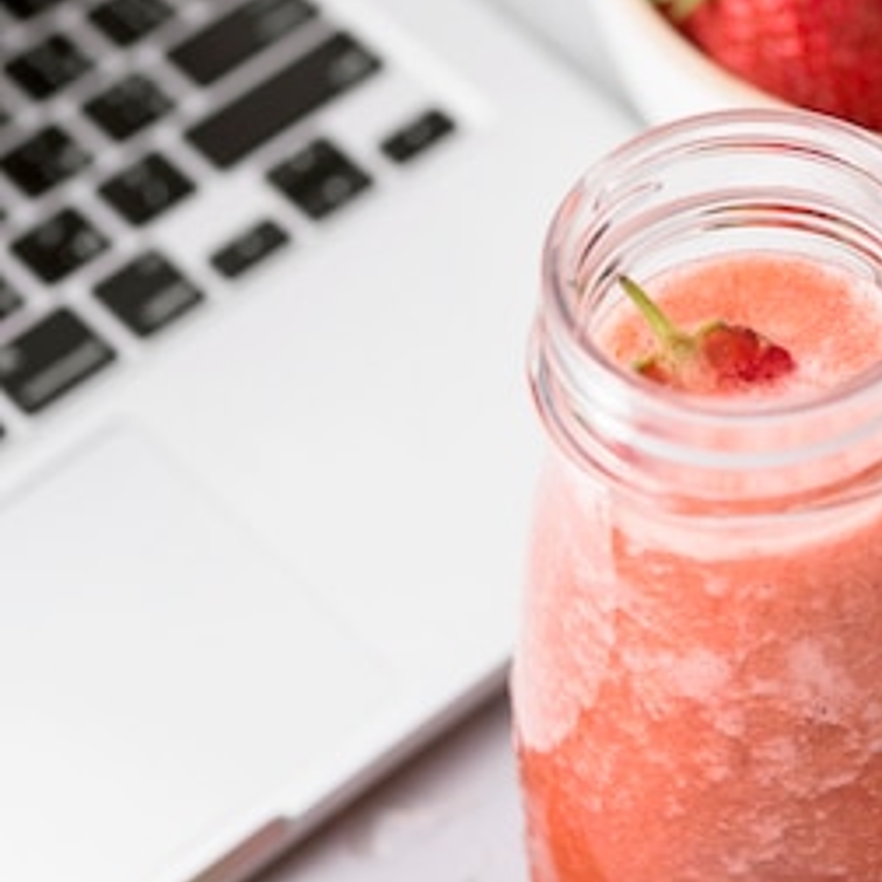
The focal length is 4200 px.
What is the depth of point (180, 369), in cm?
70.4
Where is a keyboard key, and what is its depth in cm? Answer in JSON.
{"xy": [281, 99], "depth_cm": 74.4}
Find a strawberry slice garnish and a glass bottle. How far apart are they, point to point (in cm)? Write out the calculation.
Strawberry slice garnish: at (705, 351), depth ≈ 53.9 cm
Glass bottle: at (764, 610), depth ≈ 53.6 cm
Difference in the image plane ≈ 3.4 cm
Depth difference = 53.9 - 53.6 = 0.3 cm
Total distance = √(difference in the image plane² + depth difference²) = √(3.4² + 0.3²) = 3.4 cm
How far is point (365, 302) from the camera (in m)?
0.711
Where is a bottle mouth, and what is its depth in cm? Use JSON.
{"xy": [743, 218], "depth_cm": 55.8}
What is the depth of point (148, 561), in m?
0.675
